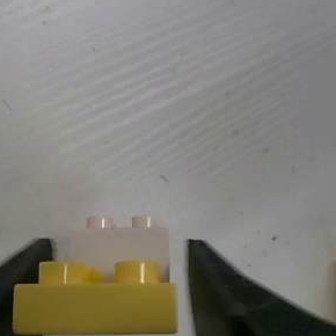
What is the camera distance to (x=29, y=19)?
7.50 inches

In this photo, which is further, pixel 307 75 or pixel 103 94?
pixel 307 75

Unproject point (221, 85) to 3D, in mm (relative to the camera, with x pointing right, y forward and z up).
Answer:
(26, 226, 40)

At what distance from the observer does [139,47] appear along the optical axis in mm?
209

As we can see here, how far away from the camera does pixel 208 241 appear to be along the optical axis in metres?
0.234

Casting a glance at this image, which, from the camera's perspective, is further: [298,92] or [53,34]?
[298,92]

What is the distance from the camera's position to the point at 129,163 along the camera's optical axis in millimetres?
214

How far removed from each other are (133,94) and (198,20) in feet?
0.153

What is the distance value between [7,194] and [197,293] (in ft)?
0.370

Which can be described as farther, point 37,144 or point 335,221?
point 335,221

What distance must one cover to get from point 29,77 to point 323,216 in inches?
6.83

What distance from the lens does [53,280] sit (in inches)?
3.95

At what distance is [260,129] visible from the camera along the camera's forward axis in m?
0.237

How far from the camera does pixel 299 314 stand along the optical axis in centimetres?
8.4

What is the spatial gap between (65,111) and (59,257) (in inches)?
2.64

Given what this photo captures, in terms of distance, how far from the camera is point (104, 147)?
0.209 m

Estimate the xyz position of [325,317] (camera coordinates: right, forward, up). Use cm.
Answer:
(9.4, 27.0, -8.9)
